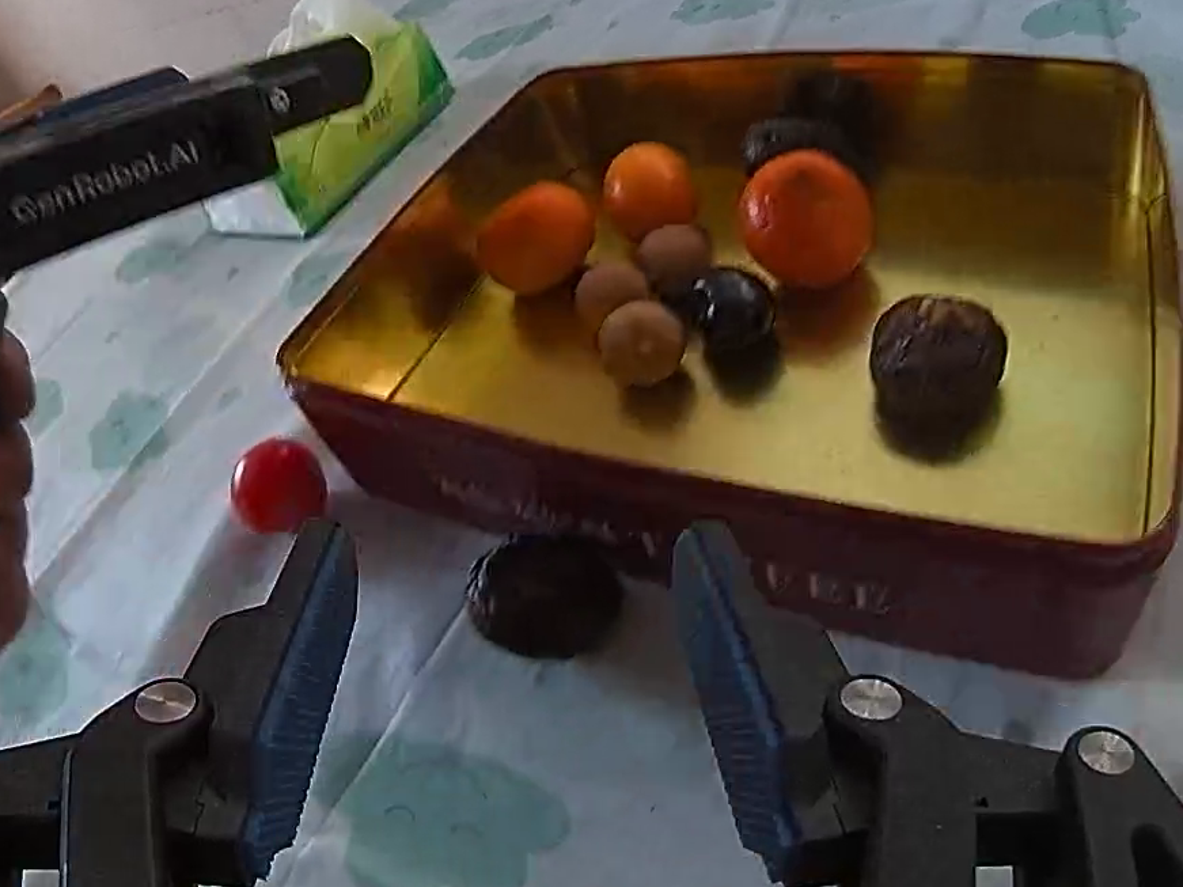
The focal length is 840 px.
Query: When you look at this picture and think about how far things are from the camera, which would you say is nearer, the red tomato or the dark wrinkled fruit?
Result: The dark wrinkled fruit
Query: Ignore everything else; how wide is the dark wrinkled fruit? I need it in cm. A rough figure will do.
Result: Roughly 4 centimeters
Query: Depth to the gold tin tray, please. I need it in cm. A rough figure will do.
Result: Roughly 21 centimeters
Query: How far is the red tomato near (x=279, y=485) to the gold tin tray near (x=1114, y=272)? I need it in cm. A rough figure will do.
Result: Roughly 27 centimeters
